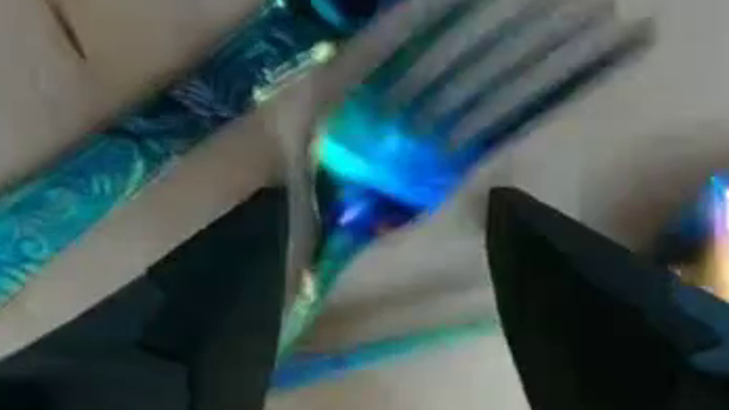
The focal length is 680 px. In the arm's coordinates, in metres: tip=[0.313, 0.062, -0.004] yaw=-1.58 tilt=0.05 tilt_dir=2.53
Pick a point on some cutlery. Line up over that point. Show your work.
Cutlery: pixel (410, 131)
Going straight down, the gripper lands at: (408, 227)
Error right in the picture ≈ -0.001 m
Error up in the picture ≈ 0.017 m
Picture right, in the arm's axes = (cos(yaw), sin(yaw)) = (cos(-1.58), sin(-1.58)) = (-0.009, -1.000)
Picture up, in the arm's axes = (-sin(yaw), cos(yaw)) = (1.000, -0.009)
Move = error right × picture right + error up × picture up = -0.001 × (-0.009, -1.000) + 0.017 × (1.000, -0.009) = (0.017, 0.001) m
Target = tip + move = (0.313, 0.062) + (0.017, 0.001) = (0.330, 0.063) m
Distance to move = √(0.017² + 0.001²) = 0.017 m
Lined up already (within 0.02 m)? 0.017 < 0.02, so yes
